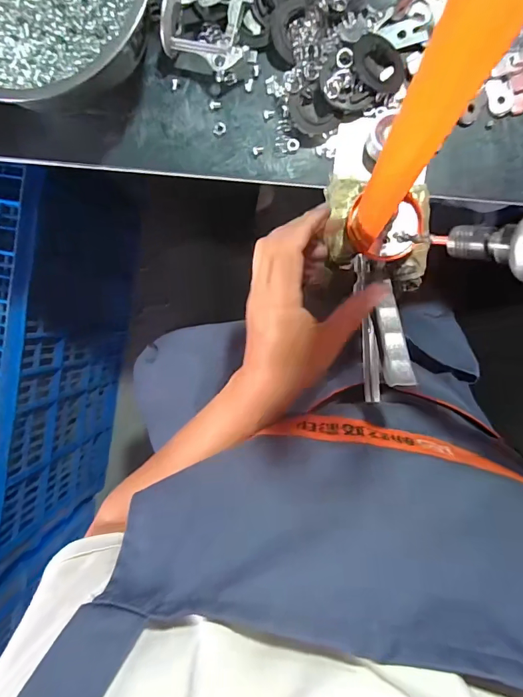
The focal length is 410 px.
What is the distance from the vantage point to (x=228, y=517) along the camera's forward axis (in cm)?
24.6

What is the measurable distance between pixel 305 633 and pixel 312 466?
0.098 metres

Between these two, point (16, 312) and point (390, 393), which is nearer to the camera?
point (390, 393)

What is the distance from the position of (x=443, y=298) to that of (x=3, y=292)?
583mm

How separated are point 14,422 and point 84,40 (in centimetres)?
49.2

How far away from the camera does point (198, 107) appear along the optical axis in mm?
345

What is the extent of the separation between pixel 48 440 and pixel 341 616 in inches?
25.84

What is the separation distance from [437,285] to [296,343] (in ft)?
1.015

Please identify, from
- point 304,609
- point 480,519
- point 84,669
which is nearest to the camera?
point 84,669

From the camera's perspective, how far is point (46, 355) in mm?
665

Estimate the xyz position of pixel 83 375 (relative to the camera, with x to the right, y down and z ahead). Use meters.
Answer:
(-0.365, 0.055, 0.813)

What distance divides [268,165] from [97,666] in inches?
13.63

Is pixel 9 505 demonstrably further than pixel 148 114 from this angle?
Yes

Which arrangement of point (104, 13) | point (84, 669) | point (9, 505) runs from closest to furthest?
point (84, 669)
point (104, 13)
point (9, 505)

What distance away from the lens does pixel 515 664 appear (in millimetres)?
179

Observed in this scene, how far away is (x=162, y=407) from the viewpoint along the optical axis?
18.24 inches

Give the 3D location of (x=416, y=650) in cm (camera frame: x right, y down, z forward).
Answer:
(6.6, 13.0, 18.3)

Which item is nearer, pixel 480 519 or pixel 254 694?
pixel 254 694

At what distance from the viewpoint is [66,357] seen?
720 millimetres

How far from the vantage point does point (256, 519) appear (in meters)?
0.244

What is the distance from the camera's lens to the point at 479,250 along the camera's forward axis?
0.773 feet

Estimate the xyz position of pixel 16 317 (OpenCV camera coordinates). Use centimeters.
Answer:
(-34.0, -4.2, 54.6)

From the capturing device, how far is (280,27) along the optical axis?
324 millimetres
